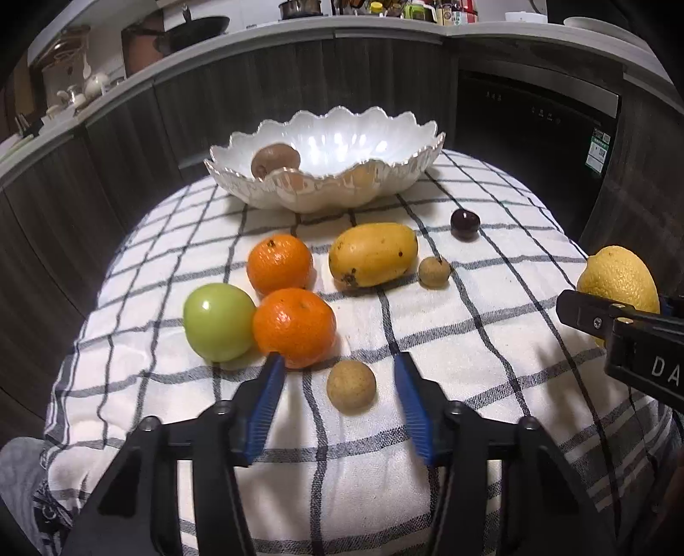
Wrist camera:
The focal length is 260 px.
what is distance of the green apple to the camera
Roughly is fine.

13 cm

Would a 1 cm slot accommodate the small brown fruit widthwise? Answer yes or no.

no

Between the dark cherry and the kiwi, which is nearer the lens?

the dark cherry

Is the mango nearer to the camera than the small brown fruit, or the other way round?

the small brown fruit

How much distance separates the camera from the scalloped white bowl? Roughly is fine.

20 cm

